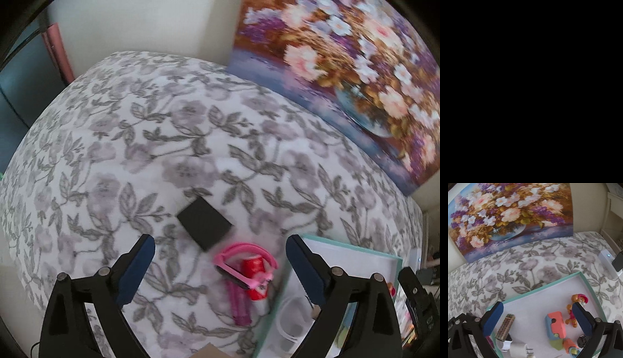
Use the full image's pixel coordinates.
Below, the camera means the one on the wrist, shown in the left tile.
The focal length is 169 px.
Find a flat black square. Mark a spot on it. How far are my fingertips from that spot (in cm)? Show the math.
Where the fingertips would meet: at (219, 232), depth ≈ 13.1 cm
Flat black square: at (204, 223), depth ≈ 17.6 cm
Ahead = object depth − fingertip depth = 17.6 − 13.1 = 4.5 cm
Right of the fingertips ≈ -1.6 cm
Down from the fingertips ≈ 0.2 cm
Straight-line distance = √(ahead² + right² + down²) = √(4.5² + (-1.6)² + 0.2²) = 4.8 cm
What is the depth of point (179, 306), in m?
0.16
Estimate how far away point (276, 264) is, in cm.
16.4
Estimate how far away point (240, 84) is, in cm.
31.2
